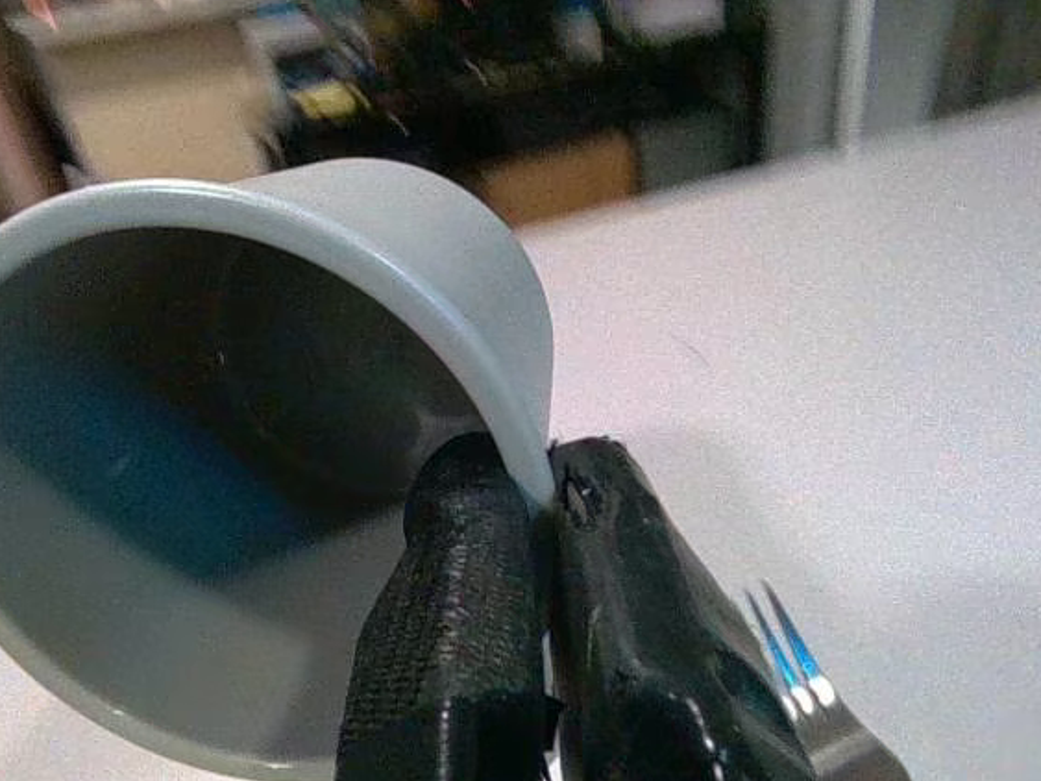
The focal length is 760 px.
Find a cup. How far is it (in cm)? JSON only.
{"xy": [244, 348], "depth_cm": 15.5}
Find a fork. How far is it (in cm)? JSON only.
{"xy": [864, 780], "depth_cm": 19.9}
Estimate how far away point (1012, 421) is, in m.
0.313
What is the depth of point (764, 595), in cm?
25.7
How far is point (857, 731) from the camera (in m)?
0.211
